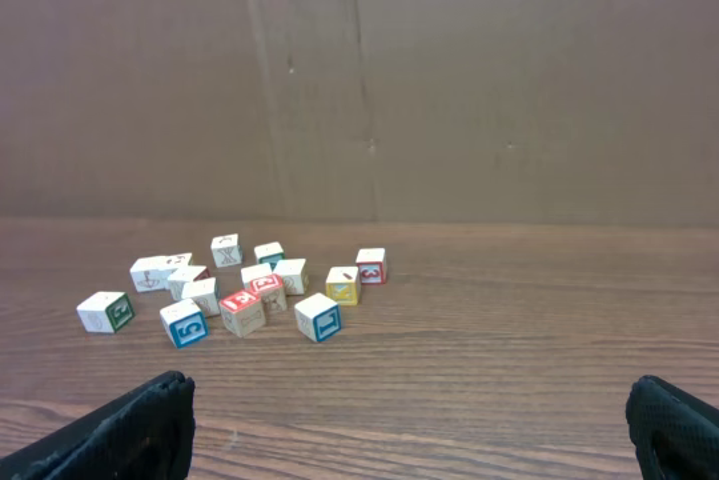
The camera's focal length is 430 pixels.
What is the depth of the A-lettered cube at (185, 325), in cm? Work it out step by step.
True size ~ 4.1 cm
Endpoints: (176, 302), (192, 342)
Size in pixels = sqrt((192 - 176)**2 + (342 - 302)**2) = 43 px
Depth = focal length * true size / size in pixels = 430 * 4.1 / 43 = 41.0 cm
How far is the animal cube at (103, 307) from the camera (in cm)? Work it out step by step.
True size ~ 4.3 cm
Endpoints: (96, 293), (115, 331)
Size in pixels = sqrt((115 - 96)**2 + (331 - 293)**2) = 42 px
Depth = focal length * true size / size in pixels = 430 * 4.3 / 42 = 44.0 cm
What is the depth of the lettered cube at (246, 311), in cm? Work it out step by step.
True size ~ 4.1 cm
Endpoints: (223, 323), (261, 304)
Size in pixels = sqrt((261 - 223)**2 + (323 - 304)**2) = 42 px
Depth = focal length * true size / size in pixels = 430 * 4.1 / 42 = 42.0 cm
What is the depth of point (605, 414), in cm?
31.1
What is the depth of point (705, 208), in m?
0.572
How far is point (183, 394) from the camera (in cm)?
8.7
